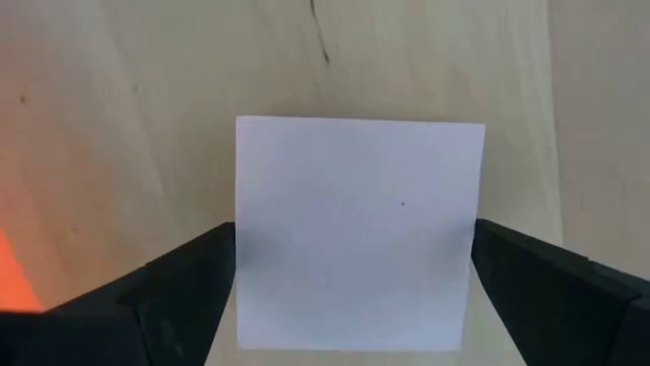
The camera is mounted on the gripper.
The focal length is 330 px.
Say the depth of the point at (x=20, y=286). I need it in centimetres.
Roughly 12.4 centimetres.
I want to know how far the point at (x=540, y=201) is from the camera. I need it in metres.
0.120 metres, roughly.
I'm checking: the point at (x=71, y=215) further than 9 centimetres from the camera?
Yes
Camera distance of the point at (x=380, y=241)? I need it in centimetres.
10.1 centimetres.
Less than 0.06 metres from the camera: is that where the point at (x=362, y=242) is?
No
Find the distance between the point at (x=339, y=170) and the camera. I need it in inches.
The depth is 3.9 inches.
